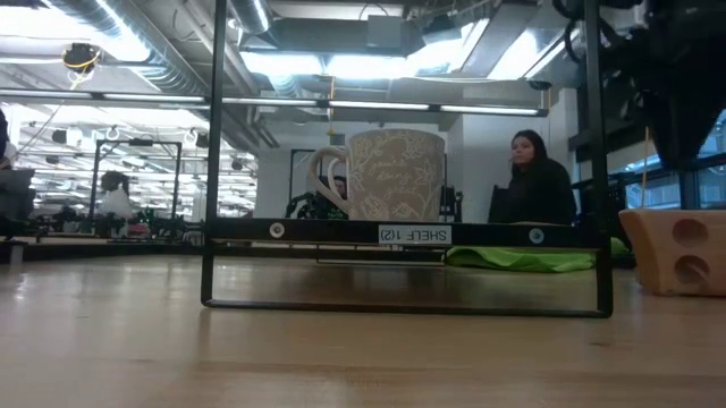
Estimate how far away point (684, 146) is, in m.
0.33
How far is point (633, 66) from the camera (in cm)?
37.2
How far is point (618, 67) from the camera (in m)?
0.37
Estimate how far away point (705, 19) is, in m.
0.28
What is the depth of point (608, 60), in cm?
36.3
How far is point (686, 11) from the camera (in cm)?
34.2
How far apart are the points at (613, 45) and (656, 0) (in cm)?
7.6
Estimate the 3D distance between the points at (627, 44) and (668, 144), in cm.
11.1
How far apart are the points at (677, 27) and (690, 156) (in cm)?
11.4
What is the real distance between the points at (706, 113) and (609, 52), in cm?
9.6
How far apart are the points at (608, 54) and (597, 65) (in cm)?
1.6
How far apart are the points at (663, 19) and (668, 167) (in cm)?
14.2
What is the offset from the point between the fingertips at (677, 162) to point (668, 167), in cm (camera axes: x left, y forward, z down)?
-0.6, 1.7, 0.3
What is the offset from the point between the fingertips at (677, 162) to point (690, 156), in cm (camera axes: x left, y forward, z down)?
0.7, -2.1, -0.3
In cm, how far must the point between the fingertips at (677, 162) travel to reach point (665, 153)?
2.3
